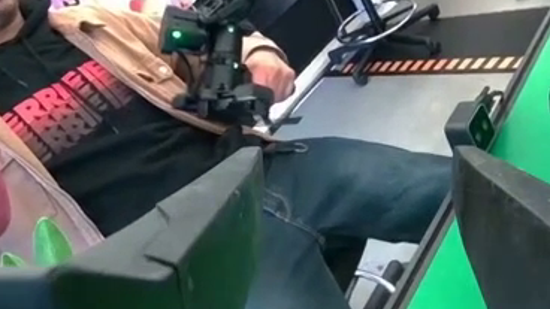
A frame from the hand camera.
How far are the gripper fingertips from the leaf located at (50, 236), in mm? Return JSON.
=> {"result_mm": 125}
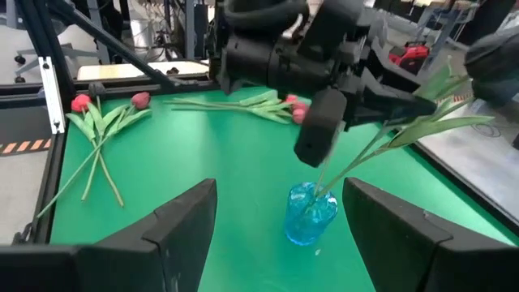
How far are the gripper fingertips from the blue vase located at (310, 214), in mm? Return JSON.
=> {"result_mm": 256}
